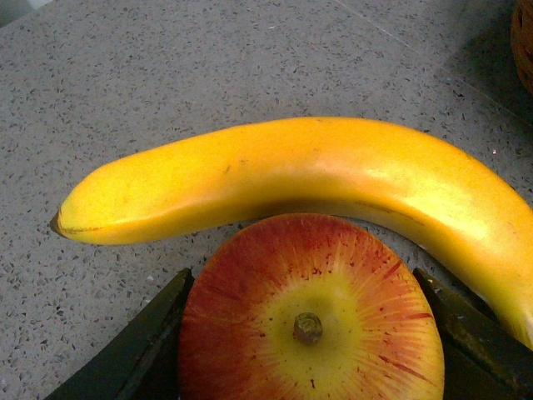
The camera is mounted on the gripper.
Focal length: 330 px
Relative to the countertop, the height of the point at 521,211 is 3cm.
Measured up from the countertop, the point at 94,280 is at 0cm.
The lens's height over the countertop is 14cm.
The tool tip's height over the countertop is 4cm.
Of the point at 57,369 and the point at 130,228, the point at 57,369 is lower.
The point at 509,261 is 3cm above the countertop.
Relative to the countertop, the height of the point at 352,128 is 4cm.
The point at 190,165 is 4cm above the countertop.
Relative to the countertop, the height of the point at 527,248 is 3cm.
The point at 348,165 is 4cm above the countertop.
